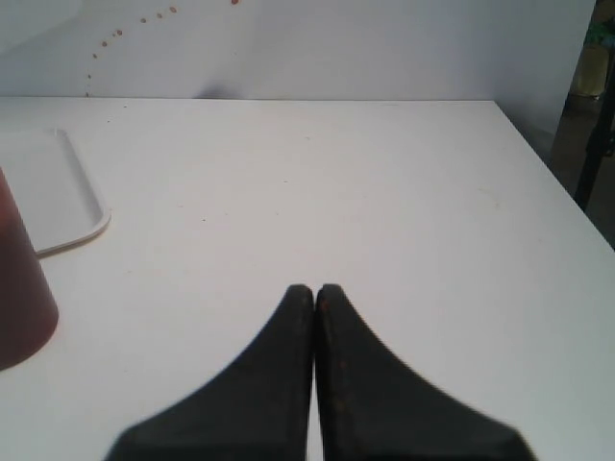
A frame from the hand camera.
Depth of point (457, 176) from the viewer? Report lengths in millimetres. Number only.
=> 526
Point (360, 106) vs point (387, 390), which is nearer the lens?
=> point (387, 390)
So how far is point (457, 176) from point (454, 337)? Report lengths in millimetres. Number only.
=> 238
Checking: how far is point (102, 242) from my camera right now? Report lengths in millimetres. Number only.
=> 423
